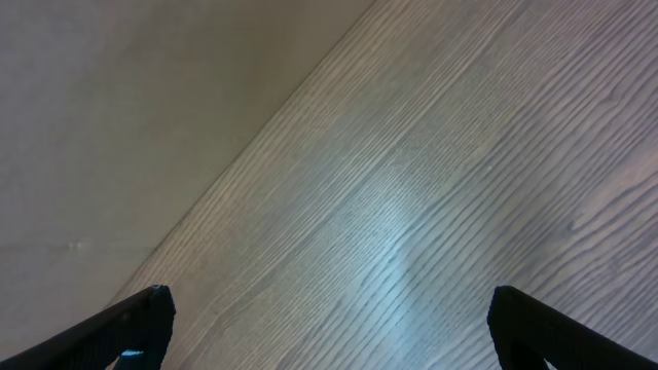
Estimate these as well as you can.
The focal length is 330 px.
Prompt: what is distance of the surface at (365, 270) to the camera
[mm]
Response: About 417 millimeters.

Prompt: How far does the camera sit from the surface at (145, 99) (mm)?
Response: It's about 337 millimeters away.

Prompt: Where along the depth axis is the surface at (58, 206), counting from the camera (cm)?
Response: Its depth is about 34.9 centimeters.

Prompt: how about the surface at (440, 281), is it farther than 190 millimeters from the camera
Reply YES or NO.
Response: YES

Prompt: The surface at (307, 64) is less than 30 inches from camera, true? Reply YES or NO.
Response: YES

